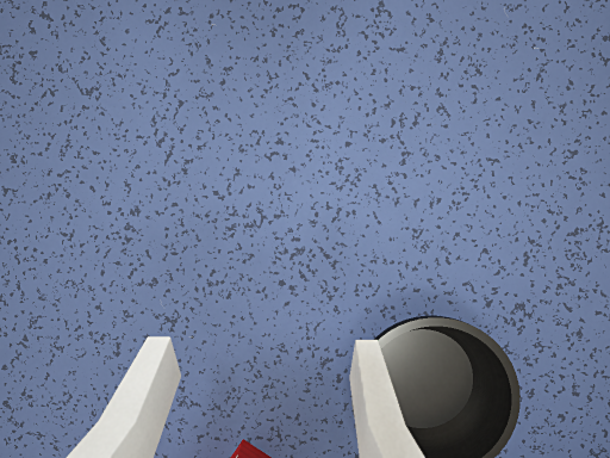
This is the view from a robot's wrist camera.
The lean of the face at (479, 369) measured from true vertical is 34 deg.
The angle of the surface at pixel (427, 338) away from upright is 90 deg.
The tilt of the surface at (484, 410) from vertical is 28 deg.
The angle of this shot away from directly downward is 3 deg.
